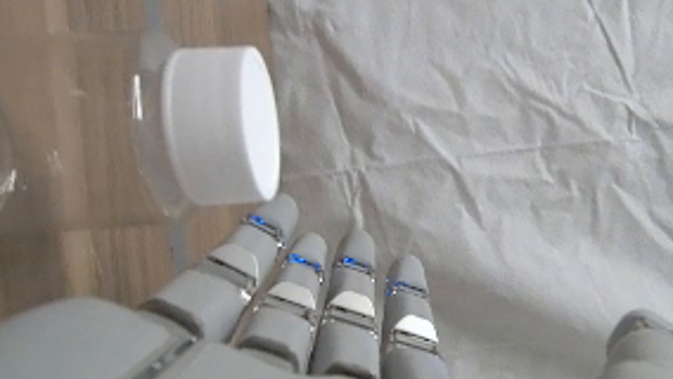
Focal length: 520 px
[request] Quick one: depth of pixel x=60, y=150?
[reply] 5.3 in
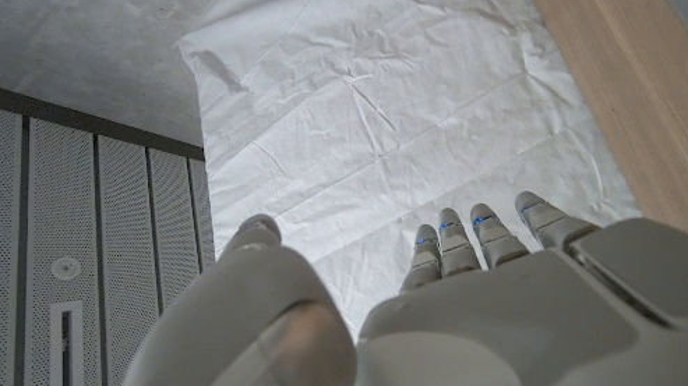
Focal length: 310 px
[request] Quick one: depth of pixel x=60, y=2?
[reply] 40.5 in
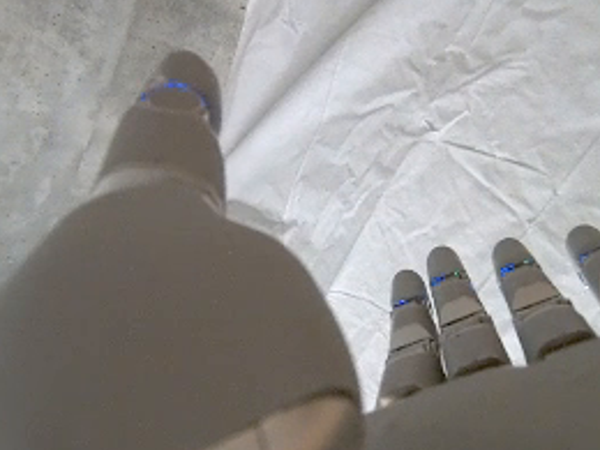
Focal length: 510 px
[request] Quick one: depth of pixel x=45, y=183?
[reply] 47.1 in
